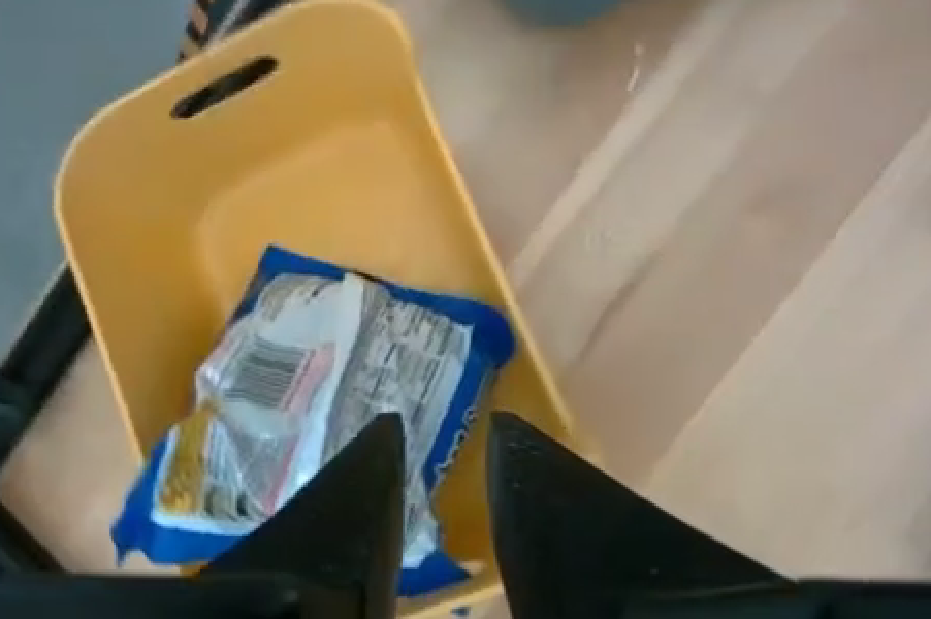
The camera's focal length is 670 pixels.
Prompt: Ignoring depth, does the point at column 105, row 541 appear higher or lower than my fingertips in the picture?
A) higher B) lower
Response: B) lower

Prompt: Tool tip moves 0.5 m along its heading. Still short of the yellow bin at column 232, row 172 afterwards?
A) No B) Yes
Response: A) No

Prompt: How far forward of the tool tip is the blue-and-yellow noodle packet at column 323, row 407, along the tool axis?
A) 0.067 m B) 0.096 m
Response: B) 0.096 m

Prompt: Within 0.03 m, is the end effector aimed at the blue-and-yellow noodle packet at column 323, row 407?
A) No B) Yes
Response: A) No

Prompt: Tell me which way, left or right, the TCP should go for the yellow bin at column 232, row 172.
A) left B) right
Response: A) left

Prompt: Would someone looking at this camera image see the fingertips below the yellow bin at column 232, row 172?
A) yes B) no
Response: A) yes

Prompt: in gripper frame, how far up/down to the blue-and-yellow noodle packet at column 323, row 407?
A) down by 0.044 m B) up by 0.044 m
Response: A) down by 0.044 m

